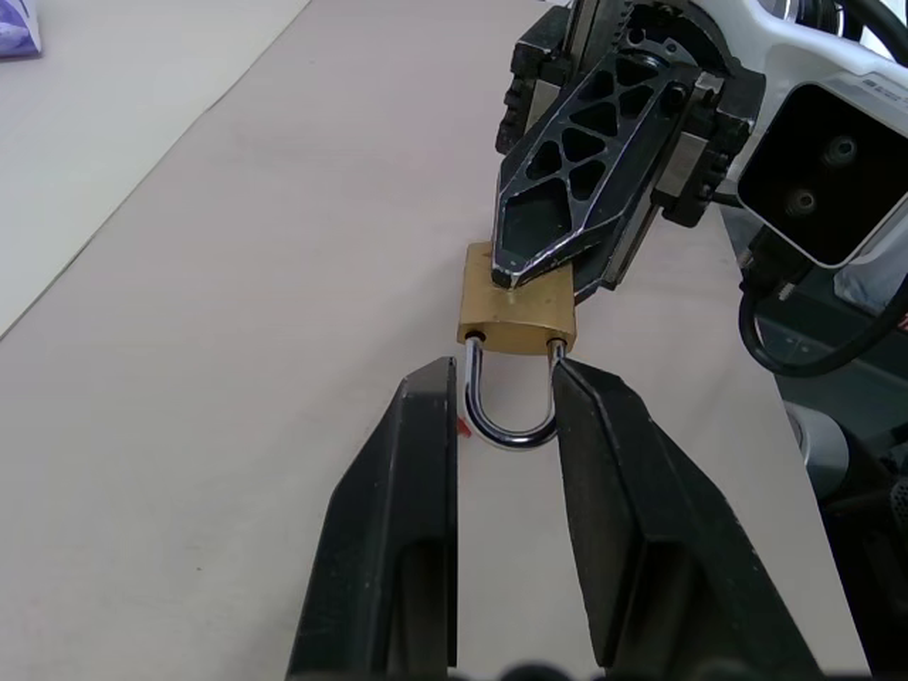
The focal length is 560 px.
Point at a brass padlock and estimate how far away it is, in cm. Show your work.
Location: (521, 319)
Opposite edges: (463, 294), (573, 305)
Apparent size = sqrt((573 - 463)**2 + (305 - 294)**2) = 111 px
Actual size ~ 2.2 cm
Depth = focal length * actual size / apparent size = 560 * 2.2 / 111 = 11.1 cm
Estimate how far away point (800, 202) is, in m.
0.15
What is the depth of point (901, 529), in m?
0.34
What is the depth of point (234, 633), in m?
0.18
